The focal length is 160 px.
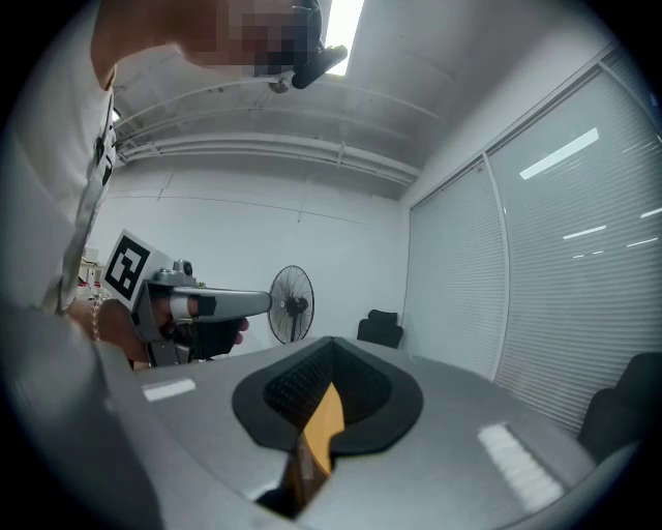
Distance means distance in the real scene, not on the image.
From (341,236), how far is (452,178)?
1.356 meters

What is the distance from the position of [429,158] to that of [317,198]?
147.3cm

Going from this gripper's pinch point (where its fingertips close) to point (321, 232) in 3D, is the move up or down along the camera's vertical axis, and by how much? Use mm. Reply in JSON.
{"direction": "up", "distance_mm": 426}

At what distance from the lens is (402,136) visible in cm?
162.5

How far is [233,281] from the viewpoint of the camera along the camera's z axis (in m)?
1.720

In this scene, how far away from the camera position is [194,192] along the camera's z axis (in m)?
1.795

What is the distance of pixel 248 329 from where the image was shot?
1655 millimetres

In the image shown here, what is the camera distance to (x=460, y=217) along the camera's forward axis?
1036mm

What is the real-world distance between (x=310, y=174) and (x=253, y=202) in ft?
2.890

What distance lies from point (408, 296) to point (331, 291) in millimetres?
882

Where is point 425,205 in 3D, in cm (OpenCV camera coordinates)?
(101.2, -62.1, 151.9)

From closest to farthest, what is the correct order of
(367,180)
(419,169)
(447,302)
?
(447,302) → (419,169) → (367,180)

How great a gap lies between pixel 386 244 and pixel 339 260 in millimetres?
664

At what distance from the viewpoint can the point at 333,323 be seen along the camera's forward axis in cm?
179.7

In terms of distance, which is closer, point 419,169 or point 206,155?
point 419,169

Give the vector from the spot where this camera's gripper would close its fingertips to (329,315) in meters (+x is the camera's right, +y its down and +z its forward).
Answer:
(-0.041, 0.581, 1.699)

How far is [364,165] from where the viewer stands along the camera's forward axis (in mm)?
1678

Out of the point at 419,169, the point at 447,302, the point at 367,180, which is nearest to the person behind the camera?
the point at 447,302

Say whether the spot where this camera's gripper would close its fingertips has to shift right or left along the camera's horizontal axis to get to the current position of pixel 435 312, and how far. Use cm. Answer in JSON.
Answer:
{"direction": "right", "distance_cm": 89.0}

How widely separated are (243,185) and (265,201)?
1.468ft

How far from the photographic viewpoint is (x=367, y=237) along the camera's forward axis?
1.996 m

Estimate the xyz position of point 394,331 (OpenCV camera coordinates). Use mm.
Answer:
(668, 762, 1562)

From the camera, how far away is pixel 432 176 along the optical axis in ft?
4.532

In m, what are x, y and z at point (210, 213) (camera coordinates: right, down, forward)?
(-1.703, -0.669, 1.790)

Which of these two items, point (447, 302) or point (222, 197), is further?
point (222, 197)

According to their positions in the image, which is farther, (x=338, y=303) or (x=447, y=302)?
(x=338, y=303)

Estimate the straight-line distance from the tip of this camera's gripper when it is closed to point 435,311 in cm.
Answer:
143.9
